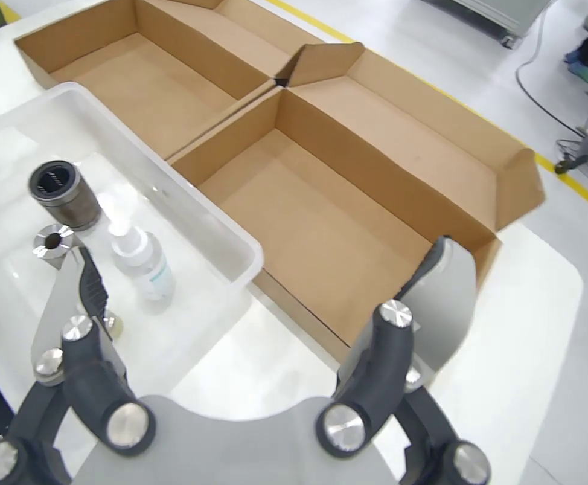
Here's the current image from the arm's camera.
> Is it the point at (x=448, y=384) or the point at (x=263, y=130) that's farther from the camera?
point at (x=263, y=130)
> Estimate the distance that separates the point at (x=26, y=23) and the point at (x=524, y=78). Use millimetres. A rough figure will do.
2529
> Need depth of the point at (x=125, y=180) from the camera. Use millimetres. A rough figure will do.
338
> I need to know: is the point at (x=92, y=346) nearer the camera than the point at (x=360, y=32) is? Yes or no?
yes
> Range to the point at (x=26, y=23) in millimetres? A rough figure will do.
414
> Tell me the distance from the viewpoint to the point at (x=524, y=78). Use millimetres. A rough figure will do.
1876
